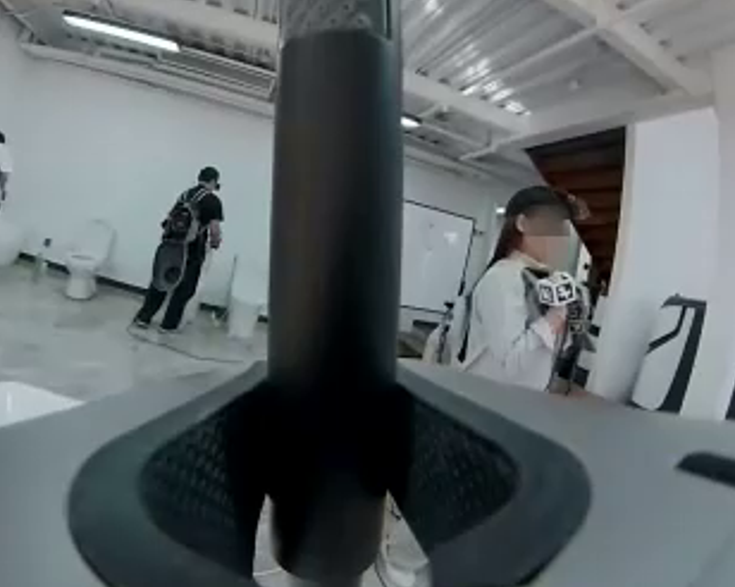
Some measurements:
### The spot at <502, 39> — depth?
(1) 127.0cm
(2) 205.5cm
2

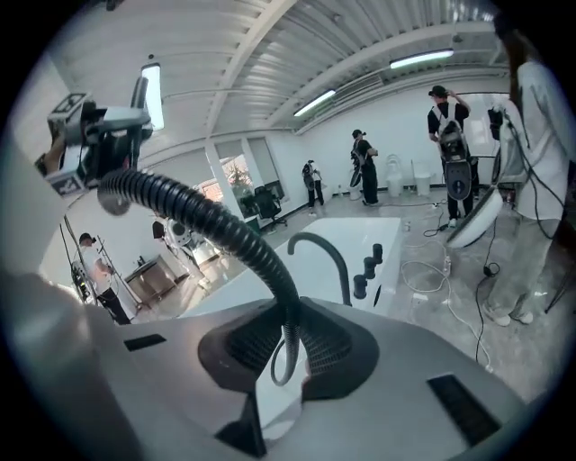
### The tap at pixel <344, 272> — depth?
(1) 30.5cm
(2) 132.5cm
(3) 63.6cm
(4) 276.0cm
1

